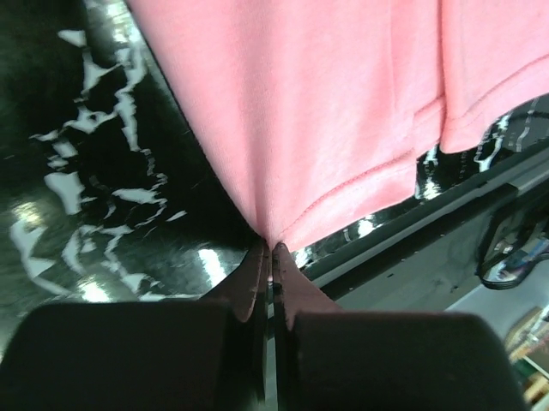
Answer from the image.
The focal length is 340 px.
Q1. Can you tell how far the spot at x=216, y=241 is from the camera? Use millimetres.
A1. 137 mm

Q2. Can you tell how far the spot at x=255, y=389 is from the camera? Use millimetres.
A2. 71 mm

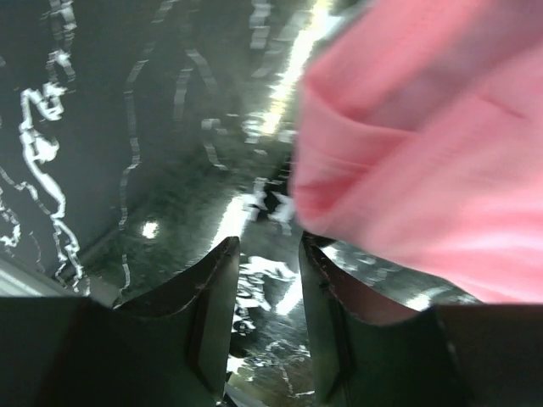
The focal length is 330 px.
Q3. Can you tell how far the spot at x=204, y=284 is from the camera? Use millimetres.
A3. 91 mm

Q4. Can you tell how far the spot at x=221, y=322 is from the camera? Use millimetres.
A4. 112 mm

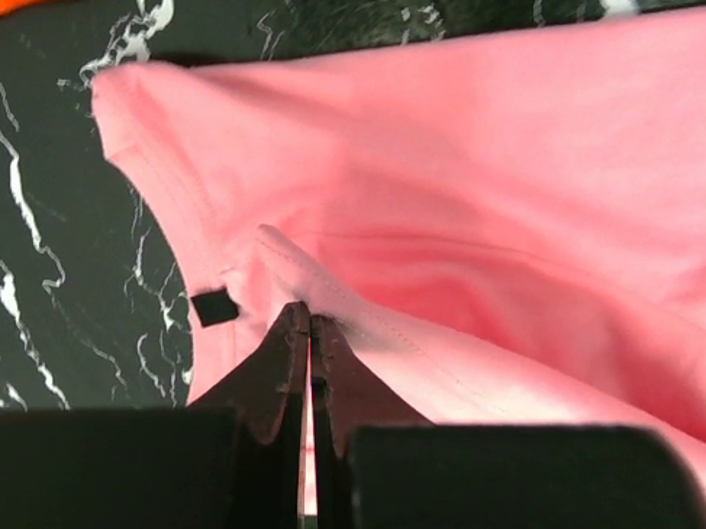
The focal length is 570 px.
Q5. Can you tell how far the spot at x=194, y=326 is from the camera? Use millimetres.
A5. 264 mm

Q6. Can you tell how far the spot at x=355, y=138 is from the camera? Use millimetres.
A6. 194 mm

